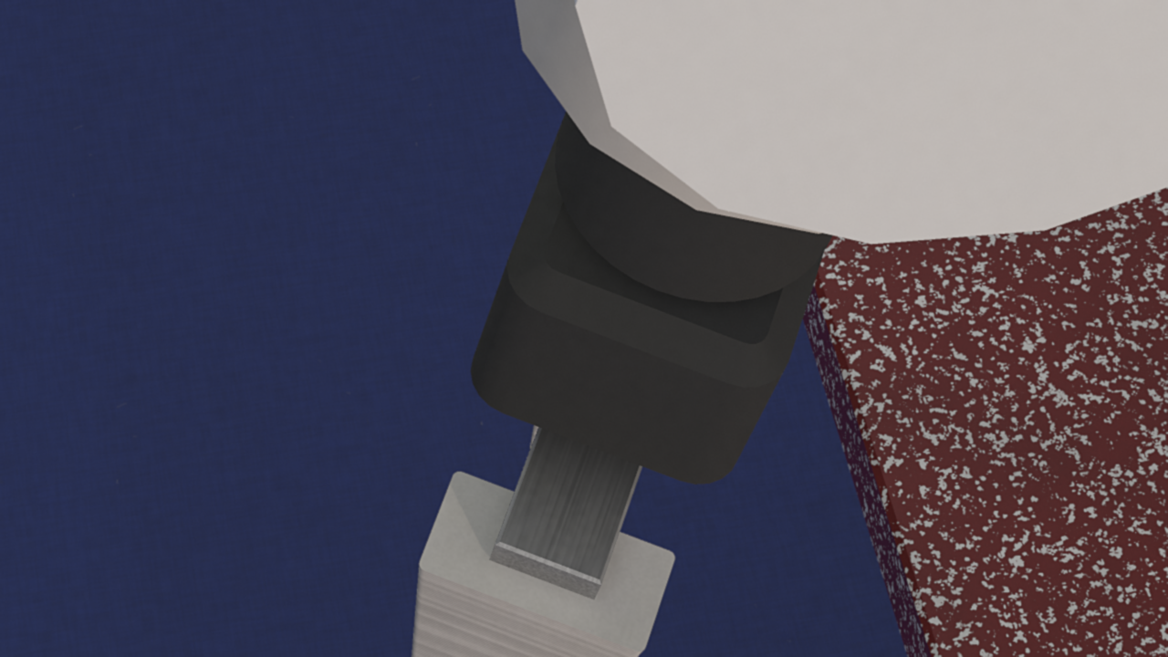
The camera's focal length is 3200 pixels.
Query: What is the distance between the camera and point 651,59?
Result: around 34.9 centimetres
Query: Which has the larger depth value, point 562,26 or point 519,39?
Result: point 519,39
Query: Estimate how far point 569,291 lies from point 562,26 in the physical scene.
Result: around 6.0 centimetres
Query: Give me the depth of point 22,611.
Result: around 176.3 centimetres
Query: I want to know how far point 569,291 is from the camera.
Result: around 45.9 centimetres
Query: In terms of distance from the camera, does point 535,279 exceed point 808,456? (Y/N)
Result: N
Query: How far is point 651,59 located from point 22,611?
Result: around 146.1 centimetres
